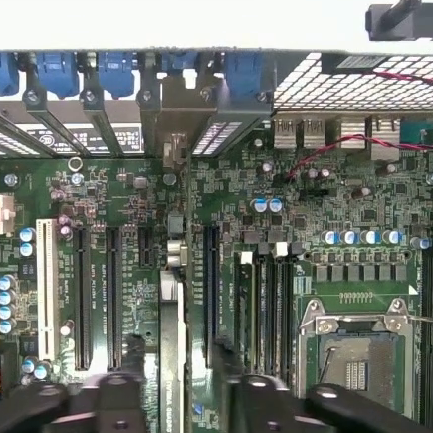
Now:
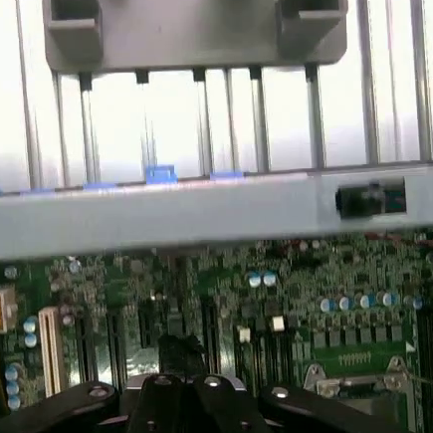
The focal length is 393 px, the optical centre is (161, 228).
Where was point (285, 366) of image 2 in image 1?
[284, 299]
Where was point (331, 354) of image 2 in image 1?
[333, 291]
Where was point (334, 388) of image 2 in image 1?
[333, 324]
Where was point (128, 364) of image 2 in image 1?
[125, 283]
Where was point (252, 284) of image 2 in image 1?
[257, 209]
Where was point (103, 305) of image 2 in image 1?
[102, 221]
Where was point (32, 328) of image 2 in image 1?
[28, 238]
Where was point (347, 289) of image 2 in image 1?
[354, 225]
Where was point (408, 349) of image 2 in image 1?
[411, 292]
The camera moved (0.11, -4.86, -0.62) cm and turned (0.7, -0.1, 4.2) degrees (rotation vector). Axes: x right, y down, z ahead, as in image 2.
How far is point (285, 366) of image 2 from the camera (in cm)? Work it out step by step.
Same point in image 1: (284, 299)
Lens distortion: small
Without the rotation = (284, 299) rotated by (-0.7, 0.1, -4.2) degrees = (290, 295)
Disparity in y = 295 - 366 = -71 px
Pixels from centre = 295 - 228 = 67 px
Depth = (focal length × move down - pixels from centre × move ahead) / disparity = (393 × (-4.86) - 67 × (-0.62)) / (-71) = (-1909.98 - (-41.54)) / (-71) = -1868.44 / (-71) = 26.3 cm
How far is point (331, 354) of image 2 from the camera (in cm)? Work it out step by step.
Same point in image 1: (333, 291)
Lens distortion: small
Without the rotation = (333, 291) rotated by (-0.7, 0.1, -4.2) degrees = (338, 283)
Disparity in y = 283 - 354 = -71 px
Pixels from centre = 283 - 228 = 55 px
Depth = (focal length × move down - pixels from centre × move ahead) / disparity = (393 × (-4.86) - 55 × (-0.62)) / (-71) = (-1909.98 - (-34.1)) / (-71) = -1875.88 / (-71) = 26.4 cm
